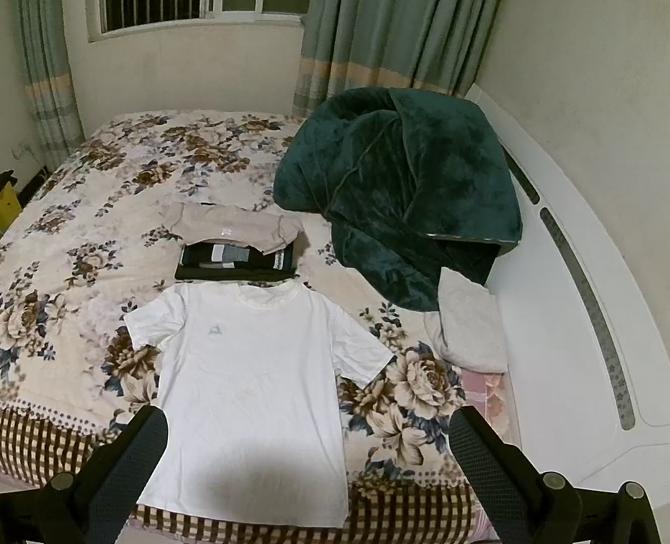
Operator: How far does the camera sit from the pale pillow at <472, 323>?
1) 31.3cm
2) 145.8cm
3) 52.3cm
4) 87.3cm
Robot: 4) 87.3cm
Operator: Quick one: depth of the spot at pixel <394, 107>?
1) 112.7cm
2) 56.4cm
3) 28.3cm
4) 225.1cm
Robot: 1) 112.7cm
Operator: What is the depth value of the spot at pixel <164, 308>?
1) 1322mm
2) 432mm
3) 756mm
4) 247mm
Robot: 3) 756mm
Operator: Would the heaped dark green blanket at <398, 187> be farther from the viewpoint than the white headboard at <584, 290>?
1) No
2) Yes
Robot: 2) Yes
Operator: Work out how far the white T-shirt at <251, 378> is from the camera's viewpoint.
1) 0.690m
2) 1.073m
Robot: 1) 0.690m
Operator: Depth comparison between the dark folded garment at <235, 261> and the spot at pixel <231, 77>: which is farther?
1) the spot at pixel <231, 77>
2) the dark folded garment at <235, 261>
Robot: 1) the spot at pixel <231, 77>
